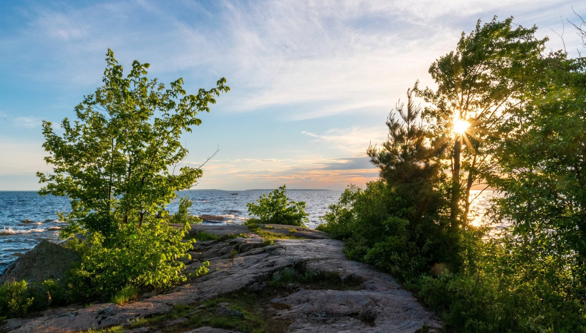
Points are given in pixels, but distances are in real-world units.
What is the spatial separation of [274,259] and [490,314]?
726 cm

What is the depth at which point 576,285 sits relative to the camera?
745 centimetres

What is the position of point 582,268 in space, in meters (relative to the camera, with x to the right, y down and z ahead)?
(7.05, 2.50, 7.42)

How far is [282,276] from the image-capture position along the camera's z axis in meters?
10.7

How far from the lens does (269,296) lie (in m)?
9.59

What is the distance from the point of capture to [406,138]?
1457 centimetres

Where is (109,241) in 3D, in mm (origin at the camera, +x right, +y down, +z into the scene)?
(-5641, 2319, 9388)

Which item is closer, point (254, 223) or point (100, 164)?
point (100, 164)

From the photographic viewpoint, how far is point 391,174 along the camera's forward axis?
1386 cm

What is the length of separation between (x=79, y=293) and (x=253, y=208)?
17418 millimetres

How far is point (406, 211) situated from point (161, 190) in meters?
8.95

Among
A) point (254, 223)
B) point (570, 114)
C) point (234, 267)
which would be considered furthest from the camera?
point (254, 223)

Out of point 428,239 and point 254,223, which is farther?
point 254,223

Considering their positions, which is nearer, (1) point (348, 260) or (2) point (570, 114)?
(2) point (570, 114)

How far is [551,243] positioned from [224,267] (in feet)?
34.0

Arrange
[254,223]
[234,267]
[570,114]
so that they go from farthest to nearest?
[254,223]
[234,267]
[570,114]

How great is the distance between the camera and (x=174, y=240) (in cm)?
1014

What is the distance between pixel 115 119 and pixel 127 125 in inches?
20.6

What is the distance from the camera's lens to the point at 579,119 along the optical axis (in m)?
7.08

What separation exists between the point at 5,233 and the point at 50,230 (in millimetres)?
4064

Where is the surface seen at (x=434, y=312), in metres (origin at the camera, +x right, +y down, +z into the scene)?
(3.62, 3.75, 7.79)

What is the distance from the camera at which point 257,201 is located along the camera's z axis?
28.8m

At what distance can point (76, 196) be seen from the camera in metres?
9.70
